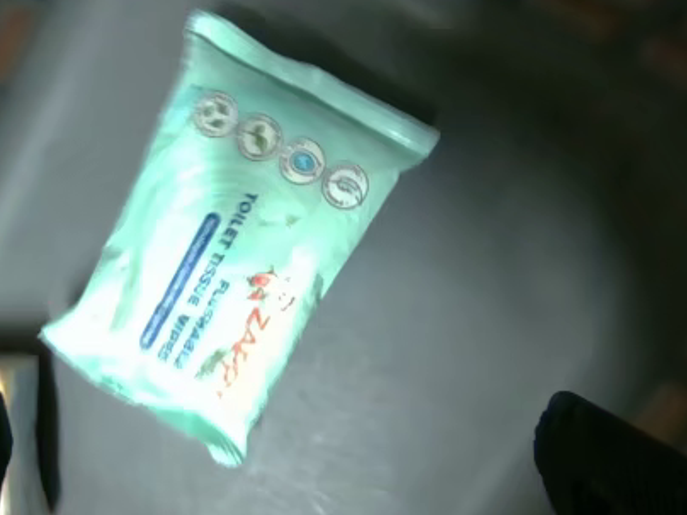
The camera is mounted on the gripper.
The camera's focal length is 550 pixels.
Forward gap along the approach axis between gripper tips and the pale green pouch seen at (278,157)?
A: 0.05 metres B: 0.10 metres
Answer:
B
does the gripper's pointing line pass within 0.029 metres of the pale green pouch seen at (278,157)
A: No B: Yes
Answer:
B
